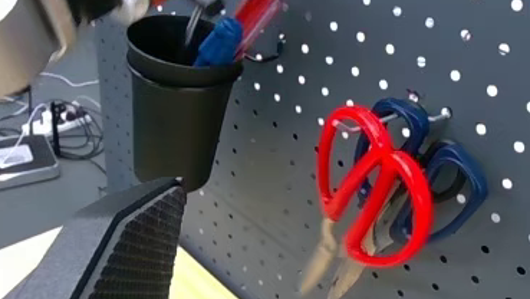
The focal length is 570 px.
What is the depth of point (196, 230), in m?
0.585
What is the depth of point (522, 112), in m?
0.283
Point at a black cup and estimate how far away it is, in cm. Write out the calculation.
Position in the image: (178, 98)
Endpoints: (132, 104), (226, 104)
Size in the image = 226 - 132 = 94 px
Real size ≈ 6.4 cm
Distance = focal length × real size / size in the image = 570 × 6.4 / 94 = 38.8 cm
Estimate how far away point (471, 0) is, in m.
0.286
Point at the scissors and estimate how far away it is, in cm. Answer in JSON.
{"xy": [397, 164], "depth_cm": 29.0}
